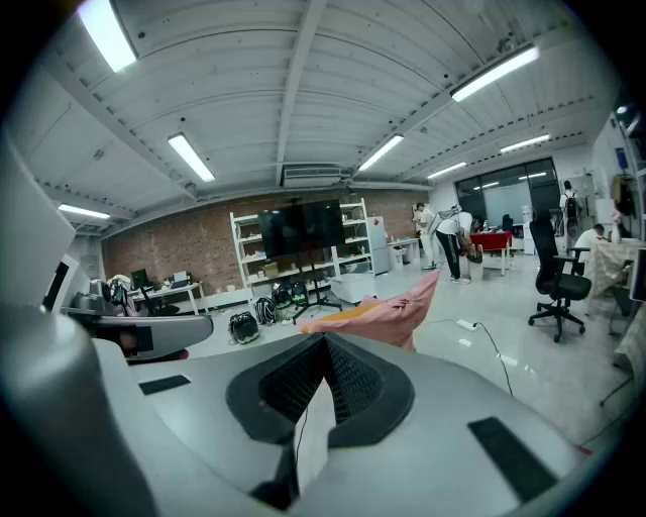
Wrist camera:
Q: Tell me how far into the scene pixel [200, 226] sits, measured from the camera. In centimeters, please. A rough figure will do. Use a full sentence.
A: Looking through the camera, pixel [200, 226] is about 293 cm away.
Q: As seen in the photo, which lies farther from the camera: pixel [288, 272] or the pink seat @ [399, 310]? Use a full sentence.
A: Between the pink seat @ [399, 310] and pixel [288, 272], the one that lies farther from the camera is pixel [288, 272].
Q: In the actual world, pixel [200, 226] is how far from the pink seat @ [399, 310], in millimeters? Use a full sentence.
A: The real-world distance between pixel [200, 226] and the pink seat @ [399, 310] is approximately 4103 mm.
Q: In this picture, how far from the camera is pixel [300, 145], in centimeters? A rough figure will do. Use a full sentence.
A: The range from the camera to pixel [300, 145] is 236 cm.
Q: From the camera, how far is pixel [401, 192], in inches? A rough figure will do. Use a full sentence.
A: Relative to the camera, pixel [401, 192] sits at a depth of 188 in.
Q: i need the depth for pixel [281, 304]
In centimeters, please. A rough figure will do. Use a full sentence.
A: Looking through the camera, pixel [281, 304] is about 263 cm away.
